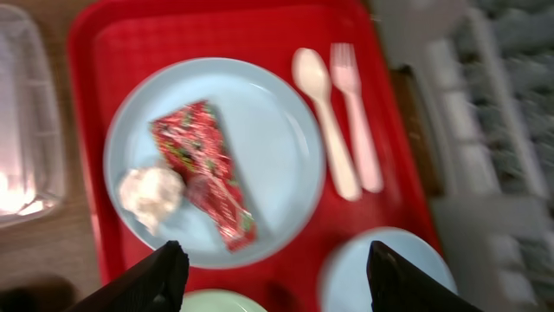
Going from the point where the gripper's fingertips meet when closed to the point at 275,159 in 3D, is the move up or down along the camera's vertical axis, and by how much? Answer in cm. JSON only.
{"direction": "up", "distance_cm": 3.1}

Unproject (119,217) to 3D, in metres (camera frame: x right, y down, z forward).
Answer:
(-0.136, 0.051, 0.238)

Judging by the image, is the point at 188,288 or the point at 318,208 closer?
the point at 188,288

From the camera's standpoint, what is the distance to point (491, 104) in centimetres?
23.4

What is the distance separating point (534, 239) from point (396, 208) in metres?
0.108

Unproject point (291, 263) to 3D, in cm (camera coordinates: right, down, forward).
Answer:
(1.3, 9.9, 26.0)

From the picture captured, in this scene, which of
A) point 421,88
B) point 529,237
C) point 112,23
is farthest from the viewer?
point 421,88

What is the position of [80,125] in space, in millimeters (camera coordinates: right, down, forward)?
(-164, -26, 232)

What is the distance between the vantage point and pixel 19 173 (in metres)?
0.219

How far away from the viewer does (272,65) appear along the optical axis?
29.2cm

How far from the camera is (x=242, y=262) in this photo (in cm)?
23.3

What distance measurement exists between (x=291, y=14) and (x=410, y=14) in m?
0.125

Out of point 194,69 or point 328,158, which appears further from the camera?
point 328,158

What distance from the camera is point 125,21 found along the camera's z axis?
26.8 cm

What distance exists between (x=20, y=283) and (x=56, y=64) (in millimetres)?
184

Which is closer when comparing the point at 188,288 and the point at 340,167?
the point at 188,288

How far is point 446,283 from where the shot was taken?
24.0 centimetres

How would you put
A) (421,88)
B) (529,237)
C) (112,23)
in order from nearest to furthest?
(529,237) < (112,23) < (421,88)

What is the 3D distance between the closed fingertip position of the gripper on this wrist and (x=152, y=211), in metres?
0.156

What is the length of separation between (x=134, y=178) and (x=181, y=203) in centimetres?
4.9

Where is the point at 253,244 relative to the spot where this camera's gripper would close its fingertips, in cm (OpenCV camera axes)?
(-2.1, 4.3, 15.1)

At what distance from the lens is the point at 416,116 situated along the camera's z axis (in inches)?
12.13

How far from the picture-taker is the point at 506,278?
0.794ft

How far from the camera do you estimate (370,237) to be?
23.3cm

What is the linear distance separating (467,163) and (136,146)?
0.301 metres

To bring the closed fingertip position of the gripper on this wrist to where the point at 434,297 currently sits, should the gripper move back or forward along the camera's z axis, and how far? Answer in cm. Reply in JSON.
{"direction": "back", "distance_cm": 3.6}

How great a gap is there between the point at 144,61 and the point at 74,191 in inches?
5.20
